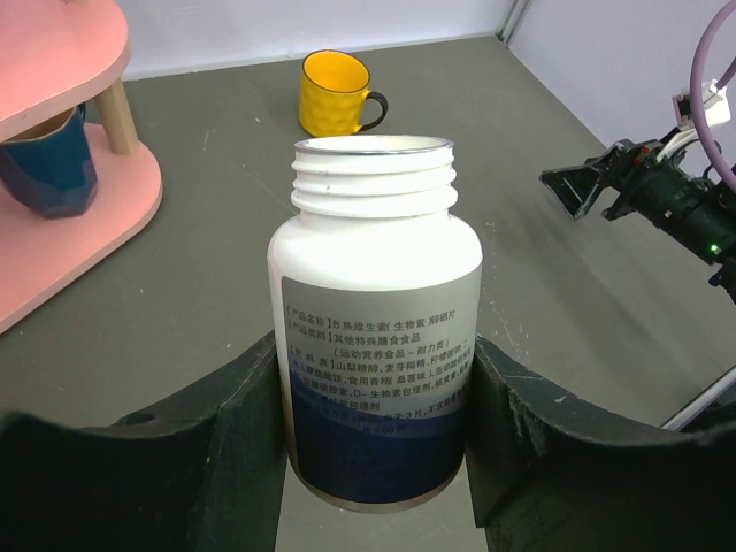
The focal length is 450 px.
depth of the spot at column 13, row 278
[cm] 40.1 cm.
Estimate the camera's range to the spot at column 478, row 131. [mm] 713 mm.
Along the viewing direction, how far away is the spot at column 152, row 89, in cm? 60.5 cm.
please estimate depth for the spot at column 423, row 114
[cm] 70.5 cm.
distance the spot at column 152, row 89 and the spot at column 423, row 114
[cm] 39.3 cm.
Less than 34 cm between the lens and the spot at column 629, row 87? No.
